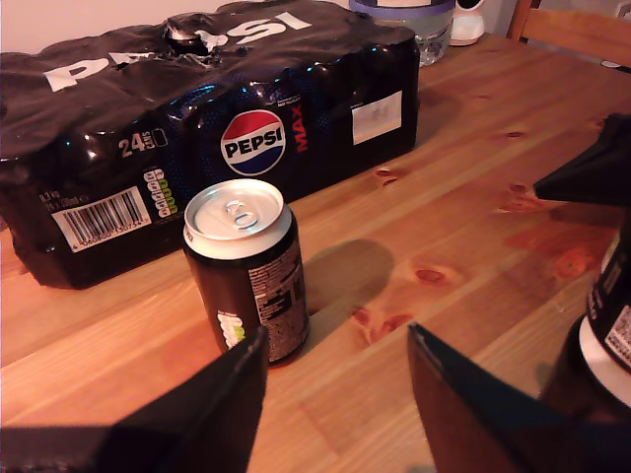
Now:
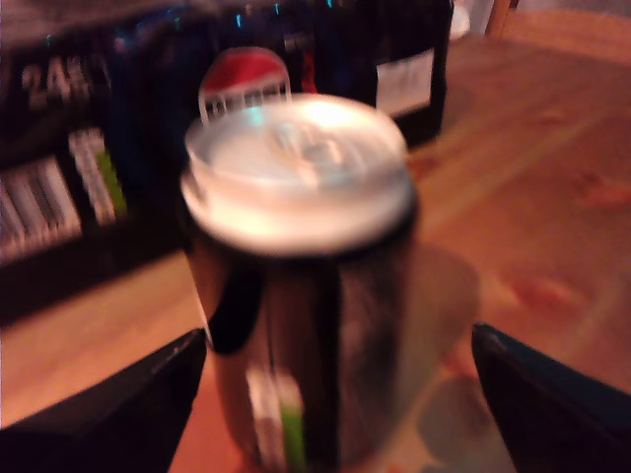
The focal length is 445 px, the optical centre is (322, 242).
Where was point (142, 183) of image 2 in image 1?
[186, 197]
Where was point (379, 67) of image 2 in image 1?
[353, 110]
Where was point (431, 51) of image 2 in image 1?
[399, 93]
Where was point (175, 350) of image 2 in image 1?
on the gripper
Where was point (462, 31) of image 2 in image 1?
[474, 38]
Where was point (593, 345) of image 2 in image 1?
[450, 310]
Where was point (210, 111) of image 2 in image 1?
[229, 151]
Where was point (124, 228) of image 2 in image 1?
[176, 223]
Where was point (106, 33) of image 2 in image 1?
[164, 113]
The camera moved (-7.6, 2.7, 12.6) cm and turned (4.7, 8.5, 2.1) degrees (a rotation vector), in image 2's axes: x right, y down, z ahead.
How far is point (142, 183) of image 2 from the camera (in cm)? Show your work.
Match in image 1: (186, 197)
Lens distortion: small
With the camera's turn undone = (186, 197) rotated by (-4.7, -8.5, -2.1) degrees = (110, 239)
Disparity in y = 239 - 183 = 56 px
Pixels from centre = 239 - 242 = -3 px
Depth = (focal length · move down - pixels from centre · move ahead) / disparity = (445 · 2.7 - (-3) · 12.6) / 56 = (1201.5 - (-37.8)) / 56 = 1239.3 / 56 = 22.1 cm
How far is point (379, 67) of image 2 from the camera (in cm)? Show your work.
Match in image 1: (353, 110)
Lens distortion: small
With the camera's turn undone = (353, 110) rotated by (-4.7, -8.5, -2.1) degrees = (283, 149)
Disparity in x = 283 - 379 = -96 px
Pixels from centre = 283 - 322 = -39 px
Depth = (focal length · move right - pixels from centre · move ahead) / disparity = (445 · (-7.6) - (-39) · 12.6) / (-96) = (-3382 - (-491.4)) / (-96) = -2890.6 / (-96) = 30.1 cm
